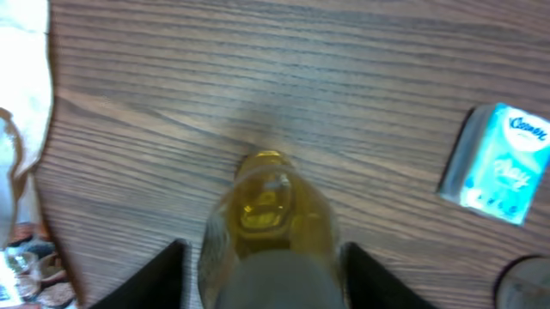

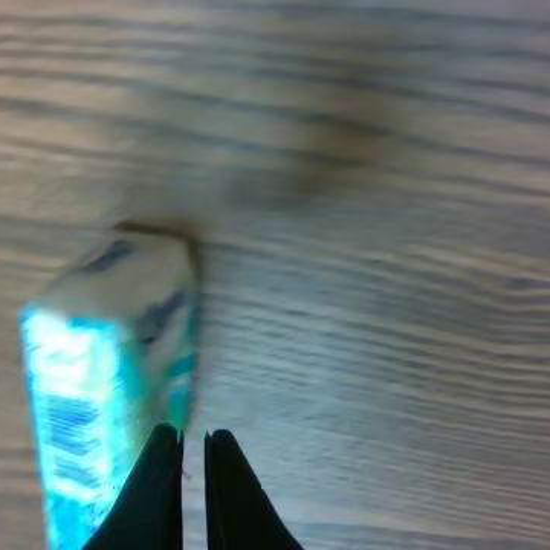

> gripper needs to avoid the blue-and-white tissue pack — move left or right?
Right
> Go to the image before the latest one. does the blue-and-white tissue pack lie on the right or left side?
Right
